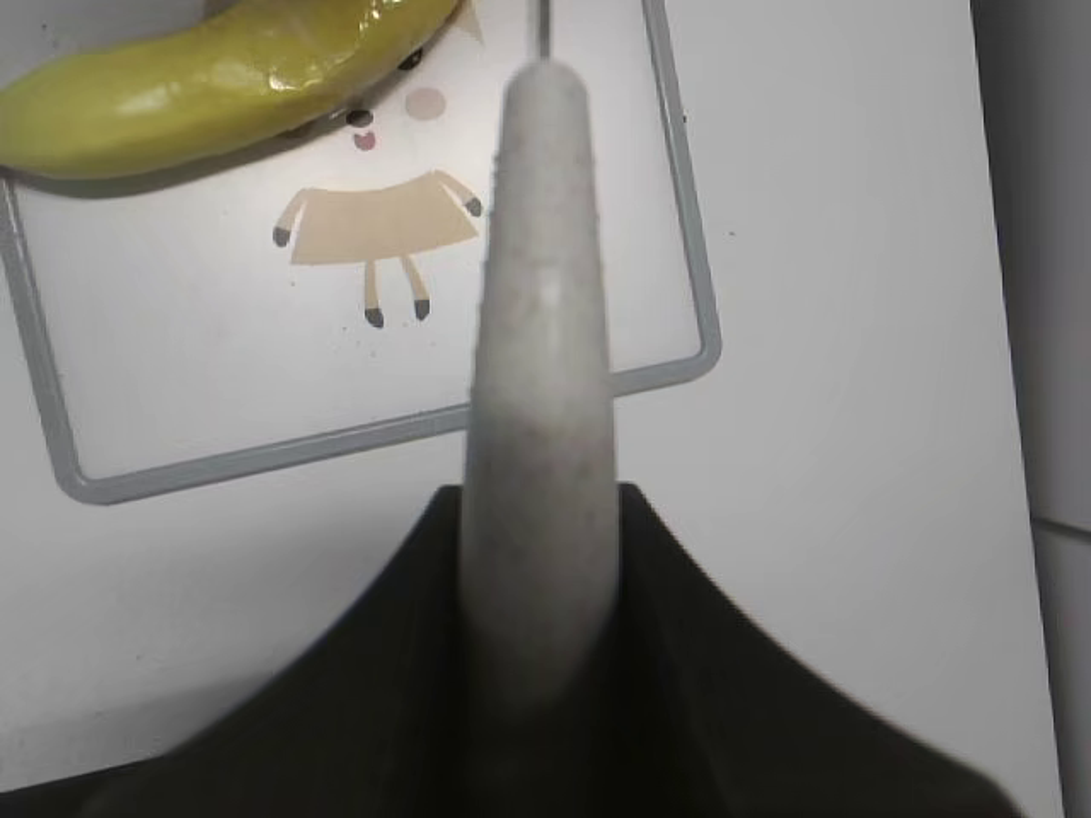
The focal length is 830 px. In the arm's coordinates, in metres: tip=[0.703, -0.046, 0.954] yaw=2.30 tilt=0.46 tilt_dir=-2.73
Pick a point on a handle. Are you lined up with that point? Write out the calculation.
Handle: at (537, 392)
Going straight down, the gripper lands at: (540, 552)
Error right in the picture ~ -0.006 m
Error up in the picture ~ 0.024 m
Picture right, in the arm's axes = (cos(yaw), sin(yaw)) = (cos(2.30), sin(2.30)) = (-0.666, 0.746)
Picture up, in the arm's axes = (-sin(yaw), cos(yaw)) = (-0.746, -0.666)
Move = error right * picture right + error up * picture up = -0.006 * (-0.666, 0.746) + 0.024 * (-0.746, -0.666) = (-0.014, -0.020) m
New position = tip + move = (0.703, -0.046) + (-0.014, -0.020) = (0.689, -0.066) m
Distance to move = sqrt((-0.014)**2 + (-0.020)**2) = 0.024 m
Lined up (within 0.02 m)? 0.024 >= 0.02, so no
